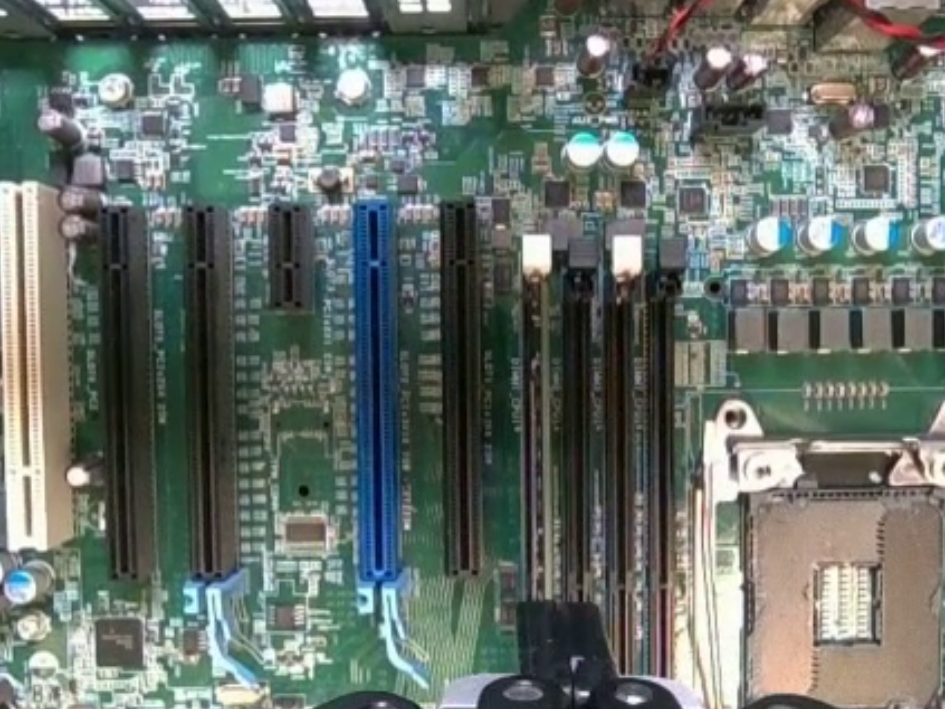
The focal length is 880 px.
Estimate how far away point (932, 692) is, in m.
0.22
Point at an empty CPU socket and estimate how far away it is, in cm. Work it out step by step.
Pixel: (847, 596)
Opposite edges: (752, 597), (942, 603)
Size in the image = sqrt((942 - 752)**2 + (603 - 597)**2) = 190 px
Real size ~ 4.8 cm
Depth = focal length * real size / size in the image = 880 * 4.8 / 190 = 22.2 cm
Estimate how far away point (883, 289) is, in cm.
21.9
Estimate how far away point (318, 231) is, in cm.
21.8
